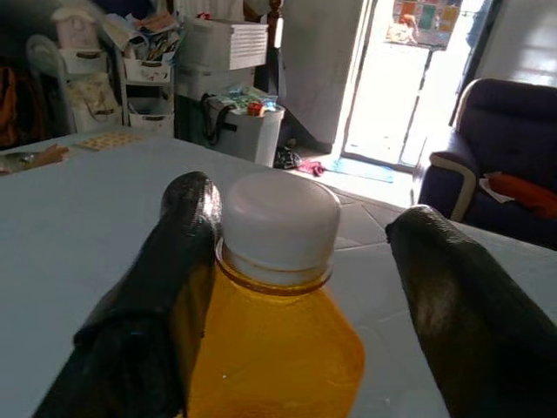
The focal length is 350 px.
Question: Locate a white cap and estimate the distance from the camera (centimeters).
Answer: [280, 225], 7 centimetres

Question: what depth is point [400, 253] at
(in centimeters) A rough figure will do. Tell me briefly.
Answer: Depth: 10 centimetres.

